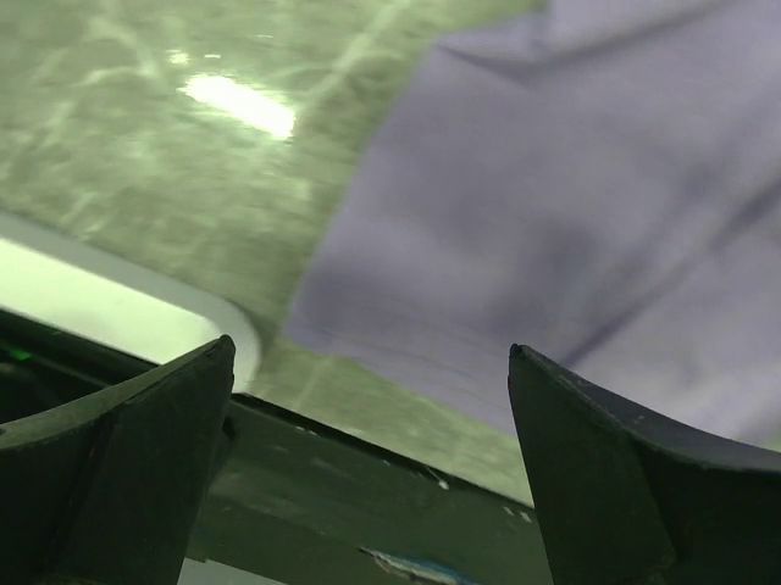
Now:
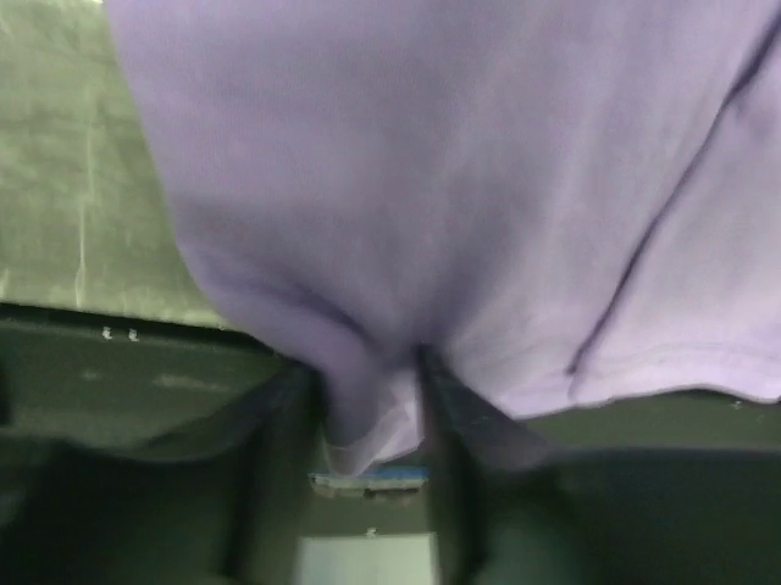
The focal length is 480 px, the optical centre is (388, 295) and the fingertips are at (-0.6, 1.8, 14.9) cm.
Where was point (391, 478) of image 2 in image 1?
[429, 568]
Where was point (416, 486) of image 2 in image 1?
[446, 582]
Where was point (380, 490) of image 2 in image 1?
[420, 577]
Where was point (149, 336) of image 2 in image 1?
[321, 434]
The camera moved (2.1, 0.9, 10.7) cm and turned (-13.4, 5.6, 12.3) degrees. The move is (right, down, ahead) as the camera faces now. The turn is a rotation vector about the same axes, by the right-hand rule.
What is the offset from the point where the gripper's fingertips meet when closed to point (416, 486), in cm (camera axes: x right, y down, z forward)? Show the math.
Match in image 1: (446, 582)
Lens distortion: small
Without the rotation = (446, 582) rotated by (13.4, -5.6, -12.3) degrees = (438, 433)
Parallax in y = 433 - 486 = -53 px
Pixels from centre = 433 - 295 = 138 px
Depth = (focal length * move down - pixels from centre * move ahead) / parallax = (480 * 0.9 - 138 * 10.7) / (-53) = (432 - 1476.6) / (-53) = -1044.6 / (-53) = 19.7 cm
Right of the camera = (x - centre x) * depth / focal length = (416 - 388) * 19.7 / 480 = 1.1 cm
Down from the camera = (y - centre y) * depth / focal length = (486 - 295) * 19.7 / 480 = 7.8 cm
Offset = (right, down, depth) - fingertips = (1.1, 7.8, 19.7) - (-0.6, 1.8, 14.9) = (1.7, 6.0, 4.8) cm
Between the fingers? no
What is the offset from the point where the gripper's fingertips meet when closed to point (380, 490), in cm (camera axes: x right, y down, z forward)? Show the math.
Match in image 1: (420, 577)
Lens distortion: small
Without the rotation = (420, 577) rotated by (13.4, -5.6, -12.3) degrees = (414, 435)
Parallax in y = 435 - 490 = -55 px
Pixels from centre = 435 - 295 = 140 px
Depth = (focal length * move down - pixels from centre * move ahead) / parallax = (480 * 0.9 - 140 * 10.7) / (-55) = (432 - 1498) / (-55) = -1066 / (-55) = 19.4 cm
Right of the camera = (x - centre x) * depth / focal length = (380 - 388) * 19.4 / 480 = -0.3 cm
Down from the camera = (y - centre y) * depth / focal length = (490 - 295) * 19.4 / 480 = 7.9 cm
Offset = (right, down, depth) - fingertips = (-0.3, 7.9, 19.4) - (-0.6, 1.8, 14.9) = (0.3, 6.1, 4.5) cm
Between the fingers? no
